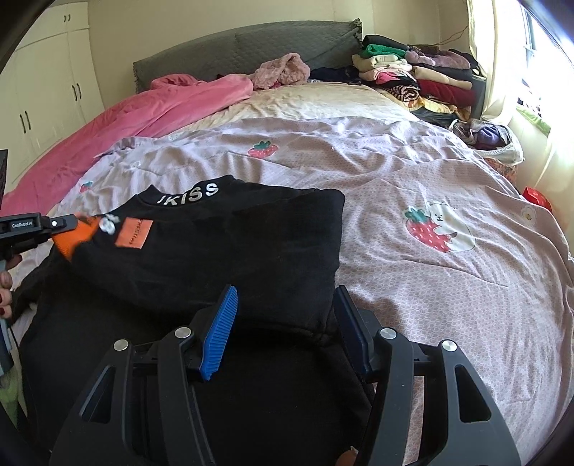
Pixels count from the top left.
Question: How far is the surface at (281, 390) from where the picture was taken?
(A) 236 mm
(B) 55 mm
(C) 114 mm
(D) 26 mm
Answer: C

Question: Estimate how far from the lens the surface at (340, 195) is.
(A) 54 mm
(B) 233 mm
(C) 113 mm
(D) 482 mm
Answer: B

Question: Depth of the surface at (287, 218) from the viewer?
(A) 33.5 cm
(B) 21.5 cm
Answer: B

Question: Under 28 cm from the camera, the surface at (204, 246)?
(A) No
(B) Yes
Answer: B

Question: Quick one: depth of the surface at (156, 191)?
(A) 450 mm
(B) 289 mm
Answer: B

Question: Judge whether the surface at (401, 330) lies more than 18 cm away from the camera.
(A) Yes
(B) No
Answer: B

